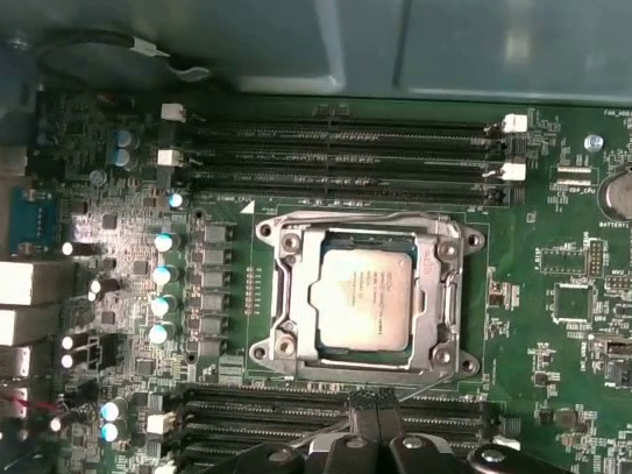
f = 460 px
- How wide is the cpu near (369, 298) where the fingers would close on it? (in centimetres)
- About 4.5 centimetres, judging by the image.
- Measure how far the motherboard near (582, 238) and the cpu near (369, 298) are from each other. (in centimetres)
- About 9.9 centimetres.
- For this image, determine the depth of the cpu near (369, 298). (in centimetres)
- It's roughly 20.1 centimetres from the lens.
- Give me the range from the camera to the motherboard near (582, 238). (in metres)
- The depth is 0.206 metres.
